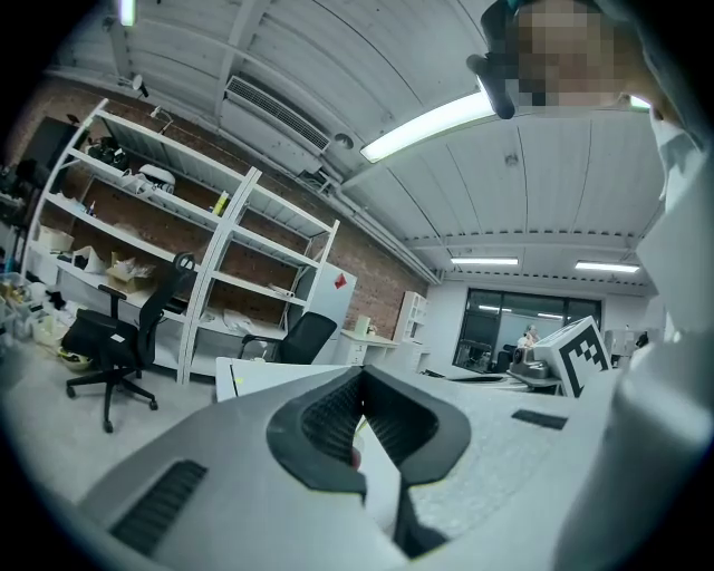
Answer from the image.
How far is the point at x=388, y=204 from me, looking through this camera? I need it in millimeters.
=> Roughly 2682 mm from the viewpoint.
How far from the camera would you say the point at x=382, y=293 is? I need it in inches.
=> Depth: 139.8 in.
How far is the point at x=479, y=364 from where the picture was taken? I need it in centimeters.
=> 361.3 cm from the camera.
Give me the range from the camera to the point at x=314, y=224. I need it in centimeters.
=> It's roughly 180.9 cm from the lens.
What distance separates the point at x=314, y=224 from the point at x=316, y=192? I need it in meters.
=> Roughly 0.836 m in a straight line.
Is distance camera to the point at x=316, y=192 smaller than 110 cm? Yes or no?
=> no
